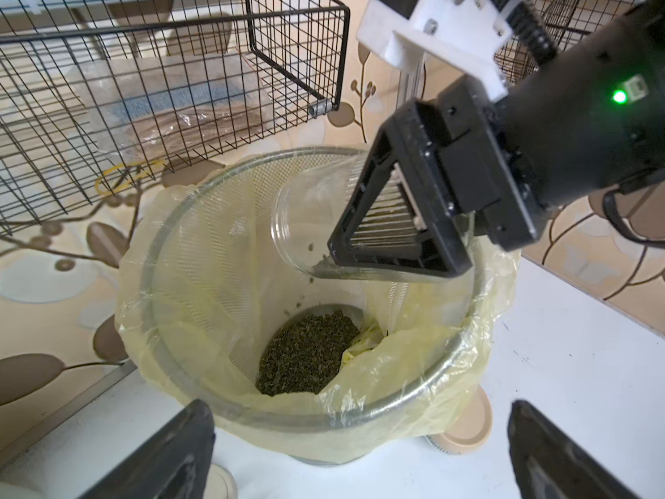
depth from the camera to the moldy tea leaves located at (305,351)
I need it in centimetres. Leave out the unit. 45.4
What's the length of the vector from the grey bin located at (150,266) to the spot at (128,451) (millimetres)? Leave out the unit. 317
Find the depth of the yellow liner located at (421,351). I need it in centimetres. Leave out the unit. 18.8
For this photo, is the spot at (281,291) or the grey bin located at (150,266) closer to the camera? grey bin located at (150,266)
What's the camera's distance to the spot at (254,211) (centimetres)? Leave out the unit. 33.2
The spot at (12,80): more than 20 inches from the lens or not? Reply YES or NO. NO.
